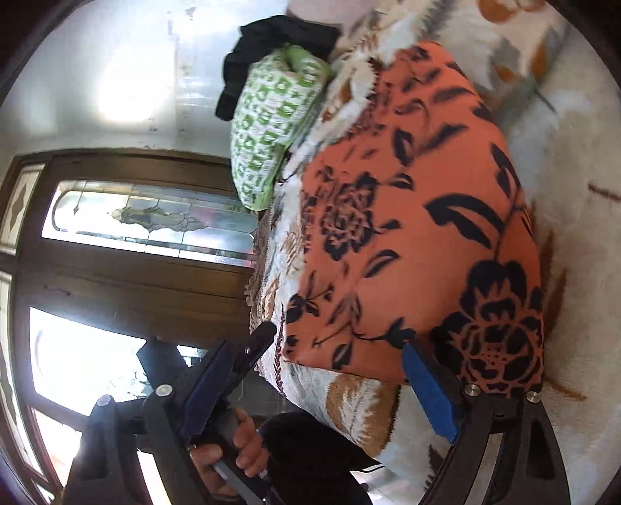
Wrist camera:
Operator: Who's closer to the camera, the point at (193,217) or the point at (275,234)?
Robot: The point at (275,234).
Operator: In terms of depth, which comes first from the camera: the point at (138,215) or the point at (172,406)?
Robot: The point at (172,406).
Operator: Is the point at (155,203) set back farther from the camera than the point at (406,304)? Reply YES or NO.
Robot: YES.
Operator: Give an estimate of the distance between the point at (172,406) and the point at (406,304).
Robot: Around 122 mm.
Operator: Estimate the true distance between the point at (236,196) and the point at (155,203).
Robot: Around 442 mm.
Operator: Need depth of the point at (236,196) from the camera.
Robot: Around 1157 mm.
